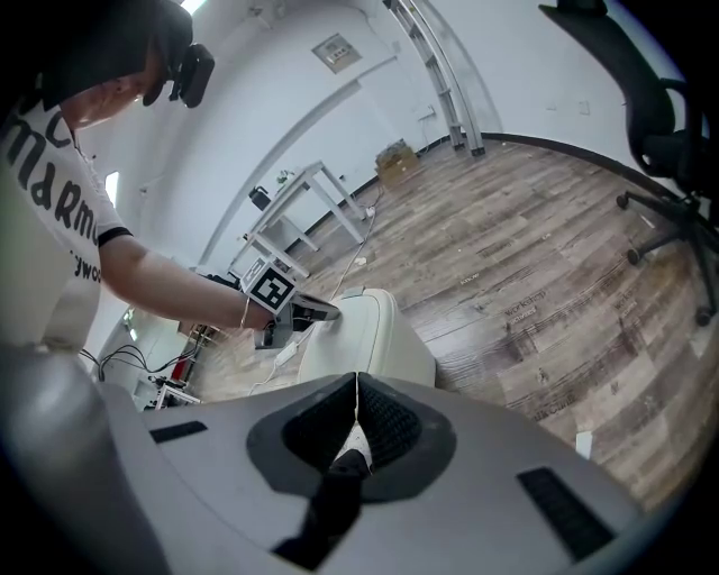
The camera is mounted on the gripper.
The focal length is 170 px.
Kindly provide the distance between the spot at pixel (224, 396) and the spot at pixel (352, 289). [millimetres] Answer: 2363 mm
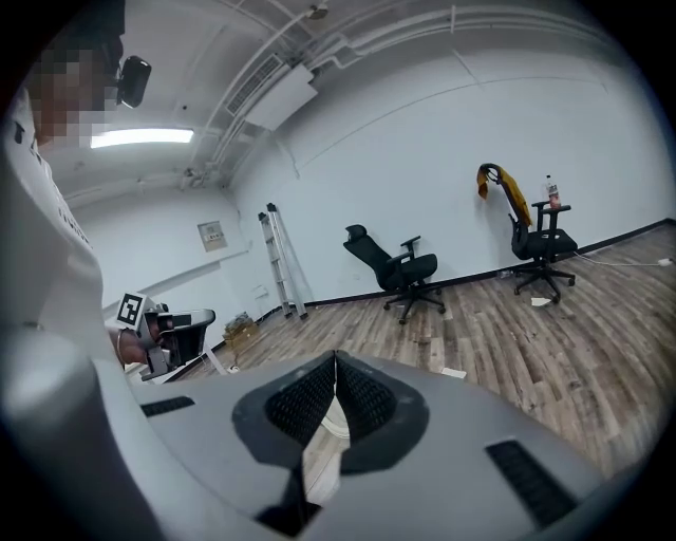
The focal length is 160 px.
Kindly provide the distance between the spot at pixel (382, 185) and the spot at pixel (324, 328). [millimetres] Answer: 1863 mm
